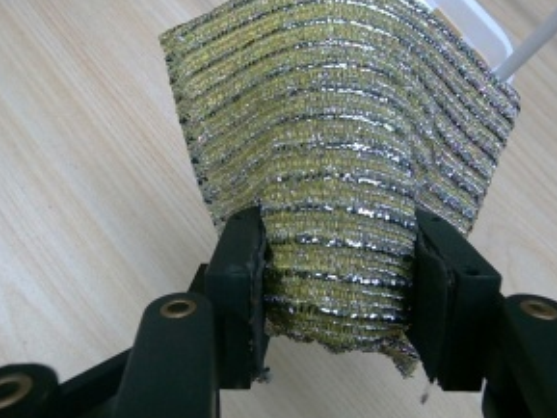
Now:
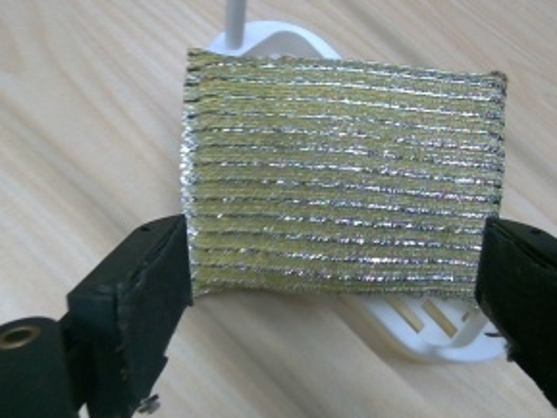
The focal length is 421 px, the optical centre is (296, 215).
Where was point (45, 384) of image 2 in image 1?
on the gripper
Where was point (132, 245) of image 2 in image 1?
on the gripper
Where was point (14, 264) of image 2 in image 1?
[134, 15]
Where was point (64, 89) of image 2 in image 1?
out of view
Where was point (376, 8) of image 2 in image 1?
out of view
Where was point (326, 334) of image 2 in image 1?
hidden
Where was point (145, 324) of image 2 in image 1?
on the gripper
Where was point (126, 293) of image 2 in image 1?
on the gripper
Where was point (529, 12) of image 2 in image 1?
out of view
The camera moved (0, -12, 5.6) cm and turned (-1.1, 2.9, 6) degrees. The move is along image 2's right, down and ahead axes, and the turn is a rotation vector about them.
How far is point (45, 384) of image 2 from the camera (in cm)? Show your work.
Match in image 1: it moves with the camera, so can't triangulate
Estimated depth ≈ 5.4 cm
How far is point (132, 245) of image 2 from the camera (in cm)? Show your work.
Match in image 1: it moves with the camera, so can't triangulate
Estimated depth ≈ 8.2 cm
